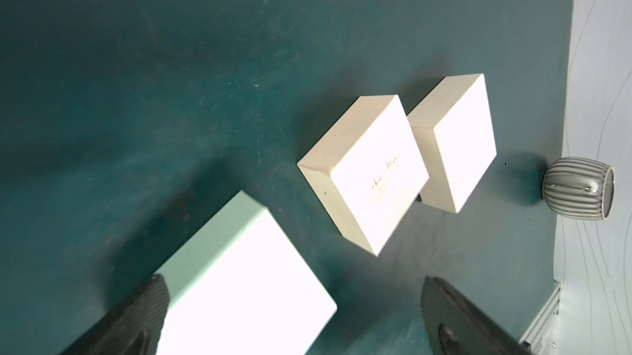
I need to move sideways to line up with the cream box near column 375, row 173, and the move is 54 millimeters to the right.
Ignoring sideways offset, the cream box near column 375, row 173 is ahead of the fingertips along the gripper's pointing direction by 92 millimeters.
